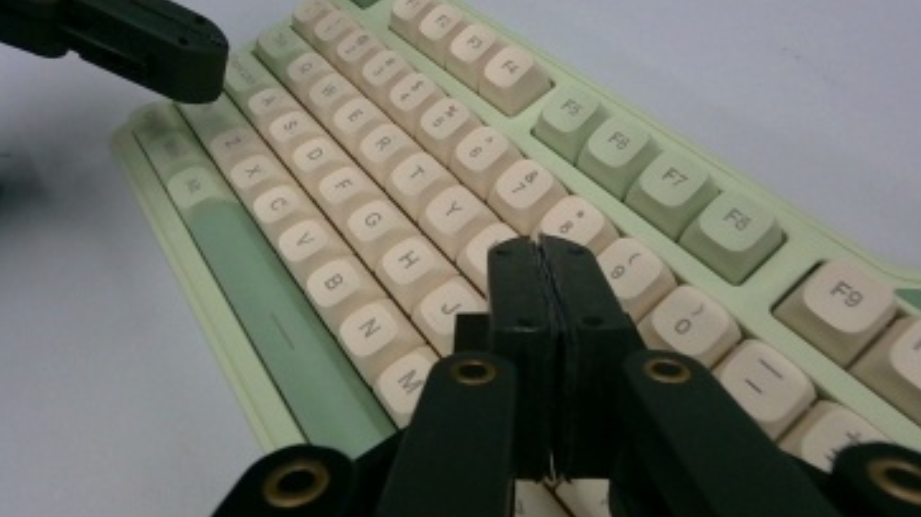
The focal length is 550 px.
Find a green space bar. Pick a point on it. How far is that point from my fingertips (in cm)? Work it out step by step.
Where the fingertips would meet: pixel (529, 277), depth ~ 11.2 cm
Green space bar: pixel (331, 404), depth ~ 13.3 cm
Forward = object depth - fingertip depth = 13.3 - 11.2 = 2.1 cm
Right of the fingertips ~ -4.6 cm
Down from the fingertips ~ 3.2 cm
Distance = sqrt(forward**2 + right**2 + down**2) = sqrt(2.1**2 + (-4.6)**2 + 3.2**2) = 6.0 cm
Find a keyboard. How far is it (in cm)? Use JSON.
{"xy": [399, 143], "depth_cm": 17.5}
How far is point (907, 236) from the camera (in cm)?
16.4
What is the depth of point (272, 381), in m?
0.145
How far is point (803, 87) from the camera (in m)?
0.204
